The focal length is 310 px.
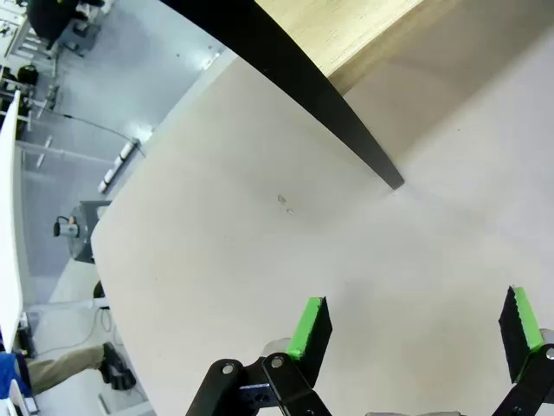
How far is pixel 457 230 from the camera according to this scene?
20.9 cm

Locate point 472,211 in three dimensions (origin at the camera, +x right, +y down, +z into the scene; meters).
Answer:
(0.142, -0.010, 0.206)

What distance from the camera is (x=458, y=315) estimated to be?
0.662 feet

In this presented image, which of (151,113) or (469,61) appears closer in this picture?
(469,61)

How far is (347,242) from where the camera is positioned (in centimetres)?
23.9

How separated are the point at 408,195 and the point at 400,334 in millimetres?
106

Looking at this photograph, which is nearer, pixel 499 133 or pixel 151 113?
pixel 499 133

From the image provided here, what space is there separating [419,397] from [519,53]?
12.22 inches

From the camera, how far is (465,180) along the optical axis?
0.210 m

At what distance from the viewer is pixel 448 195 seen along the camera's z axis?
21.4 centimetres

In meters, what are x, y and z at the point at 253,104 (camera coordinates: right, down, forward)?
(-0.029, -0.114, 0.282)

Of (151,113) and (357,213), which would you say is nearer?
(357,213)

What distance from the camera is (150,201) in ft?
1.041

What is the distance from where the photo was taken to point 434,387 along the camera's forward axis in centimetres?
20.1

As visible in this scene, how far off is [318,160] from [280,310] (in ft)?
0.422

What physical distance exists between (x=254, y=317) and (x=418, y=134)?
0.672 feet

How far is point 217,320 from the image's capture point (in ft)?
0.899

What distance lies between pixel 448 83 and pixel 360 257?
0.165 metres

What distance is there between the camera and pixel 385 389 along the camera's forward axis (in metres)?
0.216

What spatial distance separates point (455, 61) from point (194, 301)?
1.067 ft

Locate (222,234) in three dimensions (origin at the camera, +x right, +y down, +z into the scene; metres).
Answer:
(-0.056, 0.009, 0.281)
